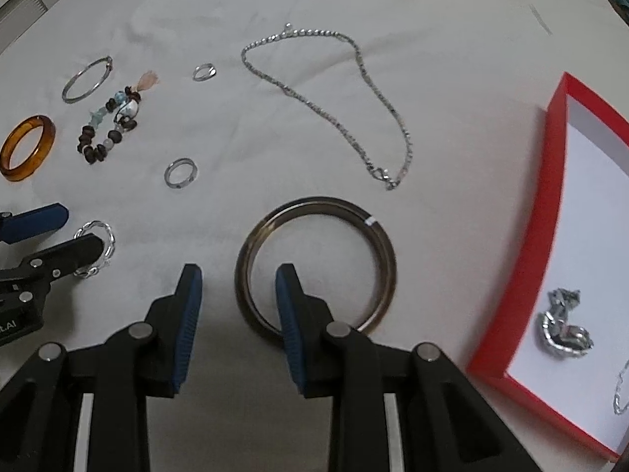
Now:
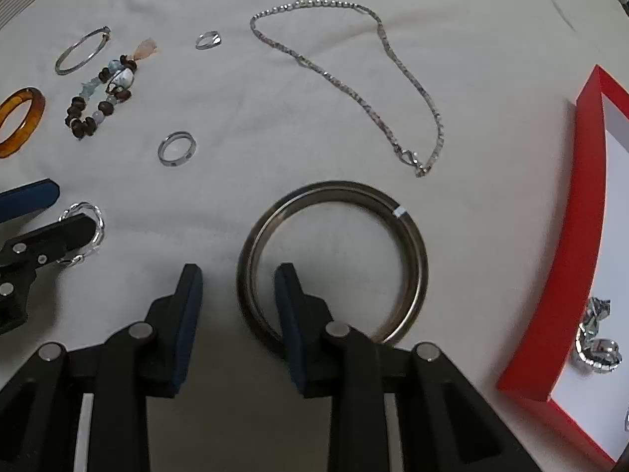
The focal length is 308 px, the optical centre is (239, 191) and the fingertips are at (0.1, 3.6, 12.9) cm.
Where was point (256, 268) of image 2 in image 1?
[251, 271]
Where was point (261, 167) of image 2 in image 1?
[253, 187]
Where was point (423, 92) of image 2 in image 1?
[395, 113]
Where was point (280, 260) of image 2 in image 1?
[278, 262]
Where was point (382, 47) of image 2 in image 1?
[359, 73]
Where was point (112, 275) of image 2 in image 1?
[125, 282]
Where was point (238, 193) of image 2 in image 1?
[234, 210]
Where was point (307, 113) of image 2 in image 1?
[292, 138]
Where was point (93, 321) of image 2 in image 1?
[109, 322]
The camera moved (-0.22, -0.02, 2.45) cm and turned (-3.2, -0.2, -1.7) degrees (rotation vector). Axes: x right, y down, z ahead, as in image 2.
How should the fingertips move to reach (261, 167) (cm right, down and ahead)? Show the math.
In image 1: (253, 187)
Lens distortion: small
With the camera's turn undone = (253, 187) rotated by (3.2, 0.2, 1.7) degrees = (254, 170)
Shift in x = 254 - 261 = -7 px, too small to triangulate
Estimated depth: about 13.9 cm
Right of the camera = (x - centre x) * depth / focal length = (261 - 239) * 13.9 / 308 = 1.0 cm
Down from the camera = (y - centre y) * depth / focal length = (167 - 191) * 13.9 / 308 = -1.1 cm
Offset = (right, down, depth) - fingertips = (1.0, -1.1, 13.9) - (0.1, 3.6, 12.9) = (0.9, -4.7, 1.0) cm
Between the fingers? no
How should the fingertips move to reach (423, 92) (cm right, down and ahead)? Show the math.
In image 1: (395, 113)
Lens distortion: too large to triangulate
Estimated depth: about 13.8 cm
Right of the camera: about 10.0 cm
Down from the camera: about -5.4 cm
Offset = (right, down, depth) - fingertips = (10.0, -5.4, 13.8) - (0.1, 3.6, 12.9) = (9.9, -9.0, 0.9) cm
Between the fingers? no
